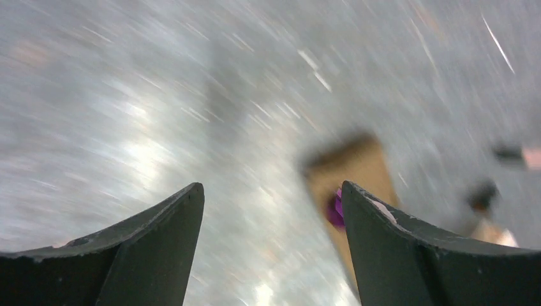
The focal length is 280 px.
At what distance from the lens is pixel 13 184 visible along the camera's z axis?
0.233 m

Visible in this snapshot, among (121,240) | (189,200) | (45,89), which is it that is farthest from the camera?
(45,89)

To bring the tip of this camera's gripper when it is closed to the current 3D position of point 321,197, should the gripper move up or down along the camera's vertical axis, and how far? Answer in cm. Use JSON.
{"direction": "down", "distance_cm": 2.6}

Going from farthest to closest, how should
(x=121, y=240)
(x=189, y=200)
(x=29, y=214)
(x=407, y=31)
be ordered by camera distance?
1. (x=407, y=31)
2. (x=29, y=214)
3. (x=189, y=200)
4. (x=121, y=240)

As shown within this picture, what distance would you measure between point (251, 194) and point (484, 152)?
299 mm

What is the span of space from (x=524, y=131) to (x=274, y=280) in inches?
14.55

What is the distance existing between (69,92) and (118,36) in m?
0.063

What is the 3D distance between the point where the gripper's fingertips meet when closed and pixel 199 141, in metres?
0.134

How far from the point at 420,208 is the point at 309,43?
0.800 ft

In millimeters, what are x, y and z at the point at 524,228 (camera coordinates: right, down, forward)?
(366, 109, 400)

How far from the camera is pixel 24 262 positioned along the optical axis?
43 millimetres

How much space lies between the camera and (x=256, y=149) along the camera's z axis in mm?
275

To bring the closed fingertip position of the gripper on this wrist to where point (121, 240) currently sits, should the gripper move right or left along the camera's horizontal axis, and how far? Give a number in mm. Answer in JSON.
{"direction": "left", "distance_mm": 40}

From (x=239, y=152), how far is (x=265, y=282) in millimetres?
158

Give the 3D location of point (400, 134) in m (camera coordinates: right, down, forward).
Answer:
(0.142, -0.022, 0.310)

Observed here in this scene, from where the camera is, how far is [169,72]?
240 mm

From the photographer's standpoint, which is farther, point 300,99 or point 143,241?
point 300,99

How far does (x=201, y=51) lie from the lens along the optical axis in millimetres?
241

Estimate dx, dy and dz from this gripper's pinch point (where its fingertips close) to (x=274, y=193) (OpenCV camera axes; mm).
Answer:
(1, 23, 142)

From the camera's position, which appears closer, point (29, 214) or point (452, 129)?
point (29, 214)

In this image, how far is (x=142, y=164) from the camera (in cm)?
25.4

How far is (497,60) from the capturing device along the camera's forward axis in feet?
1.035

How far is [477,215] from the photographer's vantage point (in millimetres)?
370

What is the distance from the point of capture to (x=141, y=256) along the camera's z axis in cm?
7.9

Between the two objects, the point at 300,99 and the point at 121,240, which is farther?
the point at 300,99

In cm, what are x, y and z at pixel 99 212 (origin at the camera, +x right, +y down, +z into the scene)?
(-16.4, 5.5, 25.5)
